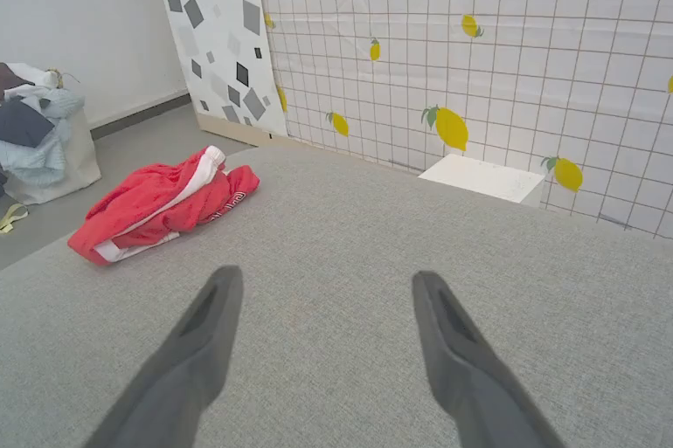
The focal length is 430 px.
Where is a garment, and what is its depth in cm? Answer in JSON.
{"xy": [159, 203], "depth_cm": 40.2}
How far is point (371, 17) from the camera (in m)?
0.967
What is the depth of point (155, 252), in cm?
42.6
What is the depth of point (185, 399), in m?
0.075
